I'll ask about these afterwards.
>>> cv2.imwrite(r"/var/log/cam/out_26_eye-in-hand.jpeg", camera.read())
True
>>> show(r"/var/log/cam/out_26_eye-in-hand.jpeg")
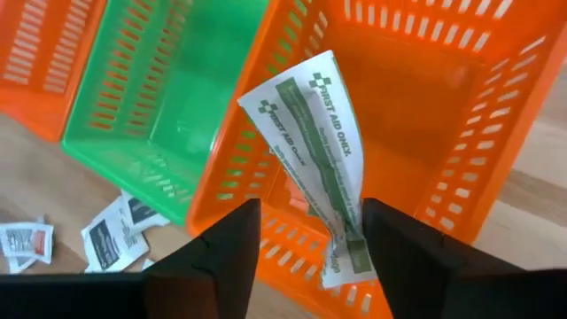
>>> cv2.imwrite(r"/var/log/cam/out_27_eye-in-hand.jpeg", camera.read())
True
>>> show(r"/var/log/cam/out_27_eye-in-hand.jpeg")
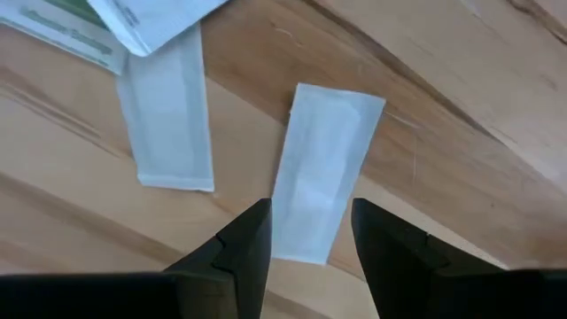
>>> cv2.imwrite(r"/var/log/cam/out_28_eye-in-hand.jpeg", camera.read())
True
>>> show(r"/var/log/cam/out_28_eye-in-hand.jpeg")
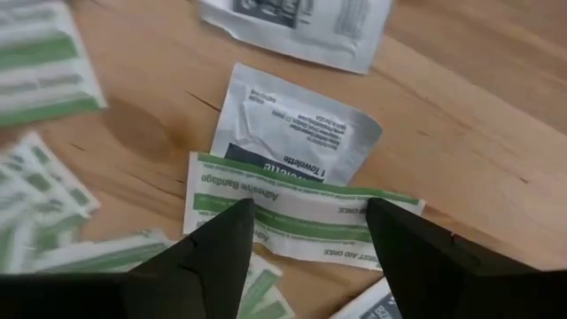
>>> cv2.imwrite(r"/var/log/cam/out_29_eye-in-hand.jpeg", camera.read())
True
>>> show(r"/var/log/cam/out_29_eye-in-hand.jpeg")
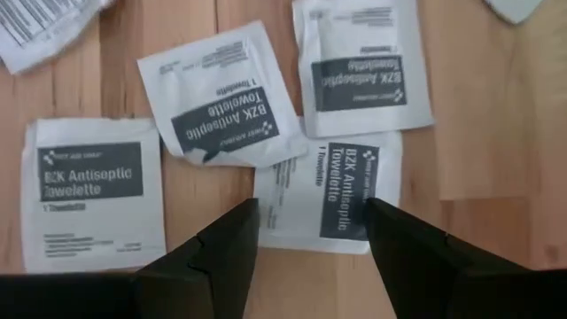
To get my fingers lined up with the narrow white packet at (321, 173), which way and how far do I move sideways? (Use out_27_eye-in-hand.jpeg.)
right by 0.5cm
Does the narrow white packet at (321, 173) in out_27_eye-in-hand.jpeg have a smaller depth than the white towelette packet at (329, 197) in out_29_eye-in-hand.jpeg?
no
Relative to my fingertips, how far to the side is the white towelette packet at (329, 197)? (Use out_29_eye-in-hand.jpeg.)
right by 0.6cm
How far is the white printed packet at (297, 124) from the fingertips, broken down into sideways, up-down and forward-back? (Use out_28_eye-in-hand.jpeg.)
left by 0.8cm, then up by 3.3cm, then forward by 0.1cm
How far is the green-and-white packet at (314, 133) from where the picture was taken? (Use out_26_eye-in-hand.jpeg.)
9.5cm
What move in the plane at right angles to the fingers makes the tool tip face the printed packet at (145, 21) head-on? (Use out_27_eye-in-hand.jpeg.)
left by 6.1cm, then up by 6.6cm
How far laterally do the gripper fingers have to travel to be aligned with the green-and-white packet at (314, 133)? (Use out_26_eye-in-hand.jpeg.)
left by 0.2cm
